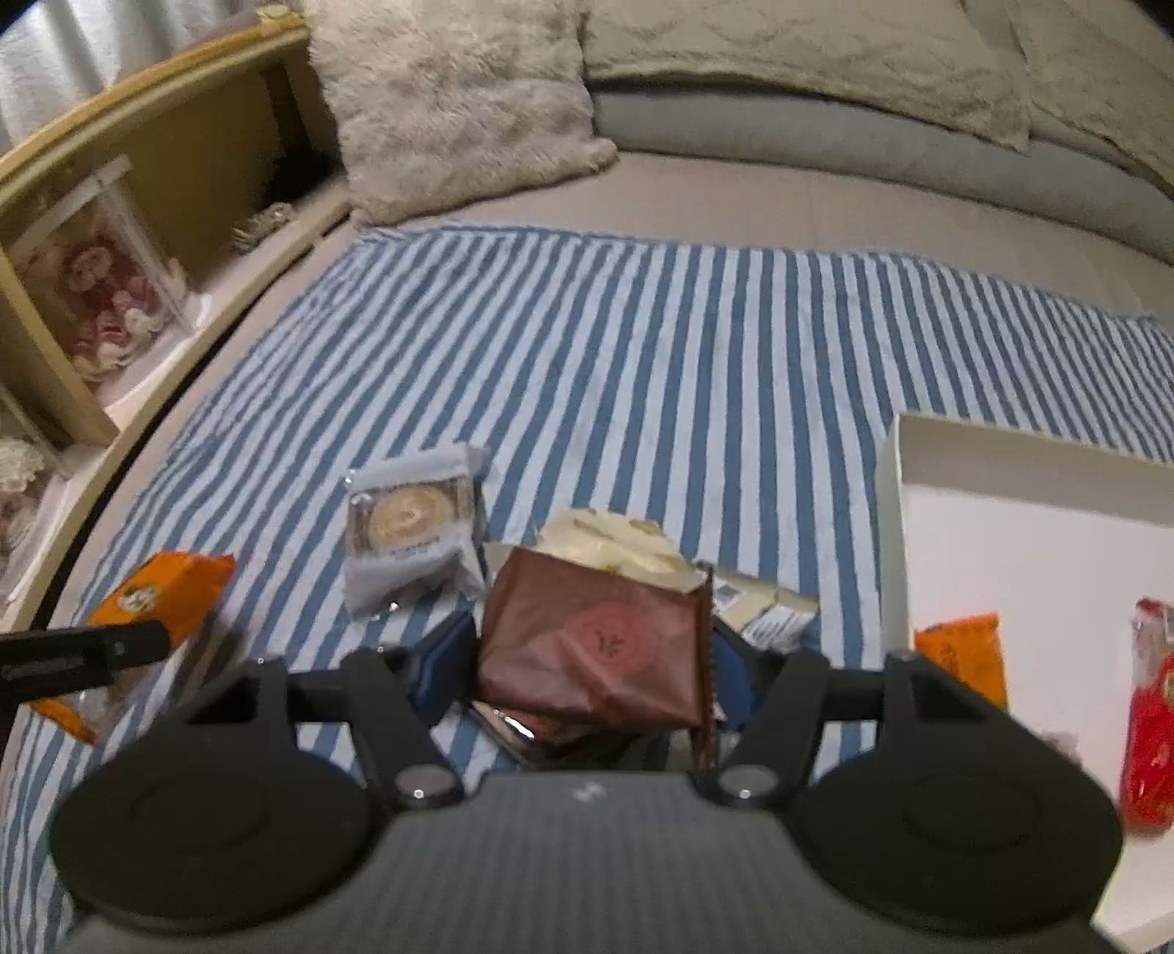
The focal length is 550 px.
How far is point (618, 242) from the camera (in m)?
0.47
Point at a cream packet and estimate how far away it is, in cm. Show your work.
Location: (610, 544)
Opposite edges: (546, 524), (694, 565)
Span in pixels = sqrt((694 - 546)^2 + (565 - 524)^2) = 154 px
Actual span ≈ 6.7 cm
Depth = focal length * actual span / span in pixels = 550 * 6.7 / 154 = 23.9 cm
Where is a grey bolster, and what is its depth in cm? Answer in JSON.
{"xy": [844, 147], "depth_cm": 58.4}
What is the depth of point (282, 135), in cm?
68.6
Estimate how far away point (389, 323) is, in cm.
41.1
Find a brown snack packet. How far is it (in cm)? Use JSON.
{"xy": [602, 643], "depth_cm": 12.0}
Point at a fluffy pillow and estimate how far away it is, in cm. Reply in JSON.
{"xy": [456, 103], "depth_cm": 49.5}
